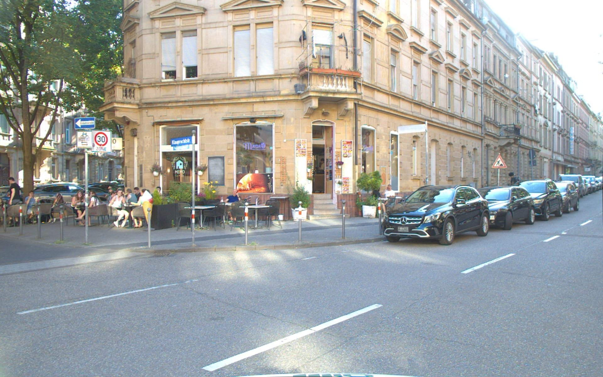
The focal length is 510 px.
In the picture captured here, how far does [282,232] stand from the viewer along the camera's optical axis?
16.0 m

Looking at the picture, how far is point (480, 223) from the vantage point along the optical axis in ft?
50.3

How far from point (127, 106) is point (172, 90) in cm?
211

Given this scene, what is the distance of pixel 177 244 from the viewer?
13722mm

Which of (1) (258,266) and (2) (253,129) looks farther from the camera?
(2) (253,129)

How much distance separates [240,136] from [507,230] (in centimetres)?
1193

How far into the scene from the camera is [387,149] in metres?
24.1

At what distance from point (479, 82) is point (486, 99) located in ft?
6.43

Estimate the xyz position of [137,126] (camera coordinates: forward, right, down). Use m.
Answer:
(22.75, -7.57, -2.52)

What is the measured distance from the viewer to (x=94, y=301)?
275 inches

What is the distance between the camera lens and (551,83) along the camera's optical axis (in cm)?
6687

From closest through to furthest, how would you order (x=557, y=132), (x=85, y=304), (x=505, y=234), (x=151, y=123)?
(x=85, y=304)
(x=505, y=234)
(x=151, y=123)
(x=557, y=132)

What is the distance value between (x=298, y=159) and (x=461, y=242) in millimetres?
8292

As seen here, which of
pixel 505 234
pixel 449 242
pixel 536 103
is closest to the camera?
pixel 449 242

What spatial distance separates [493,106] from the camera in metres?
40.9

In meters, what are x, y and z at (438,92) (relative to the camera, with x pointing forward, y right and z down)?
(30.10, 7.86, -5.23)

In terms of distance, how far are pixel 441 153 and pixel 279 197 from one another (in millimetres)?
14498

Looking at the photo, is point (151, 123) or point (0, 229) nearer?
point (0, 229)

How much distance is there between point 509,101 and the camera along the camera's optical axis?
150ft

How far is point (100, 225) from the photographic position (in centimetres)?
1895

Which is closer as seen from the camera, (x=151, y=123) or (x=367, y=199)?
(x=367, y=199)

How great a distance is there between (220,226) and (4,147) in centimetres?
3084

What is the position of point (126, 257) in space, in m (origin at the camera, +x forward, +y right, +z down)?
(12.20, -4.33, 1.64)
